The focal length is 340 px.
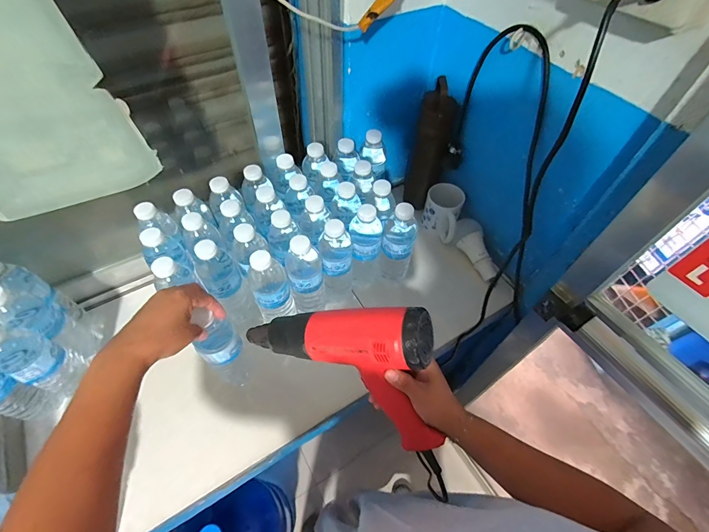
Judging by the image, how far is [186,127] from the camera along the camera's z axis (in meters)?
0.686

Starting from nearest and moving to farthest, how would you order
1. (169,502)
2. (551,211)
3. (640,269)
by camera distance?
(169,502) → (551,211) → (640,269)

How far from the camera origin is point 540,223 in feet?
2.030

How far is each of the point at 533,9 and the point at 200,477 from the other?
840 millimetres

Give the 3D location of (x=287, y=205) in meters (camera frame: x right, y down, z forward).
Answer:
(-0.126, -0.114, 0.649)

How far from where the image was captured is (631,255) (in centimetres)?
126.4

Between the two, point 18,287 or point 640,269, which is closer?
point 18,287

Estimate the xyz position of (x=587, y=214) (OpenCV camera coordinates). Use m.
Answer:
(0.351, -0.077, 0.520)

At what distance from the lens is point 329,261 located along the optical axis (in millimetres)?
592

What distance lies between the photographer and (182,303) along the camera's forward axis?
0.395m

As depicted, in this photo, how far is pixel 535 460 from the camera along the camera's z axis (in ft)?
1.362

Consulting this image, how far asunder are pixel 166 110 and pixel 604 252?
1.524 m

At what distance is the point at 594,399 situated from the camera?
4.859 feet

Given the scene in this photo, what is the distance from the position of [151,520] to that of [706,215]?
4.962ft

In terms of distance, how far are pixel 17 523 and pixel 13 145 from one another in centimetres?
46.1

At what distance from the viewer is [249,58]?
0.516 m

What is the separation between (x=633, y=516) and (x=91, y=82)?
2.690 feet

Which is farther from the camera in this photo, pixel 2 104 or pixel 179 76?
pixel 179 76

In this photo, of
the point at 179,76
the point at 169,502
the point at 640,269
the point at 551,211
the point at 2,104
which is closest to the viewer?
the point at 2,104

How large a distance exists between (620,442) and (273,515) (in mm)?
1381

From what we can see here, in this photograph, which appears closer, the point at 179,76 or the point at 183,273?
the point at 183,273

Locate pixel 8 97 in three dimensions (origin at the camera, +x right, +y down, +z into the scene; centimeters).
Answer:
(-42.5, -20.7, 42.4)

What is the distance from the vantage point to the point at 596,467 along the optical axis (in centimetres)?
133.6
